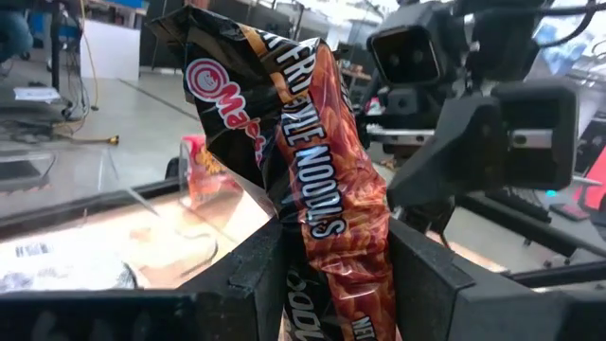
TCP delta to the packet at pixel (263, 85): left: 2.1 cm, up: 4.9 cm, back: 1.1 cm
